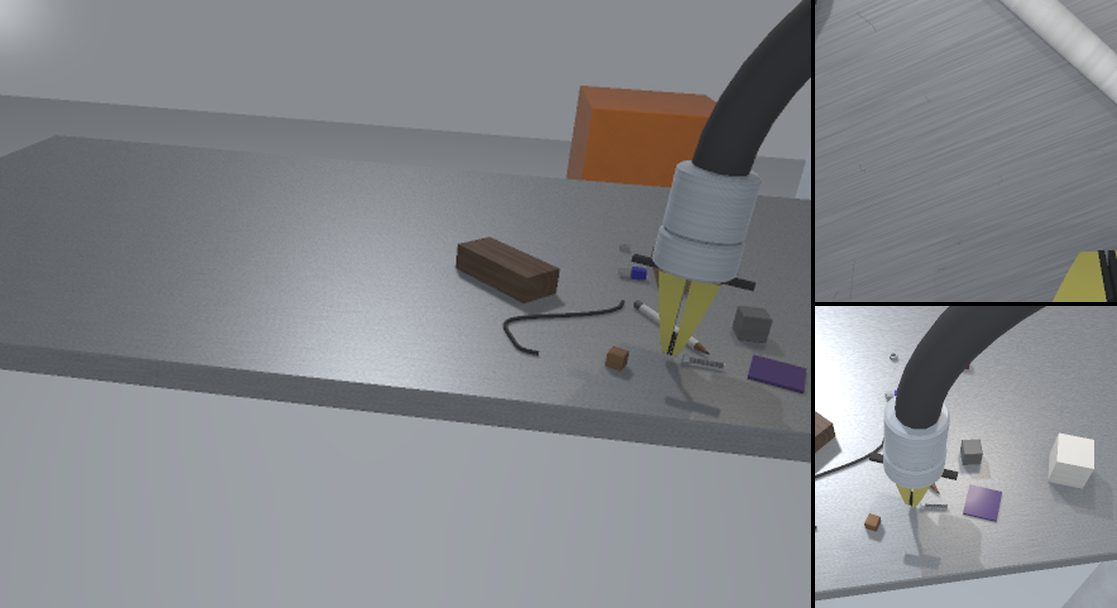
I'm wondering how far the point at (916,35) is from the pen at (1046,16).
Answer: 3.7 centimetres
Q: distance between the point at (997,118) and the point at (906,168)?
Answer: 3.1 centimetres
Figure out whether the pen at (1046,16) or the point at (916,35) is nearer the camera.
Answer: the pen at (1046,16)
Depth to the point at (997,118), please.
Answer: 10.1 centimetres
Say whether the point at (906,79) is located less than 6 centimetres from the camera that shot this.
Answer: nope
Camera-to-point at (920,245) range?
Answer: 12.1 centimetres
The point at (906,168) vs the point at (993,23): is the first one farther from the camera?
Answer: yep
How far does the point at (1061,234) lie from the point of view of this shot?
Answer: 10.6 centimetres
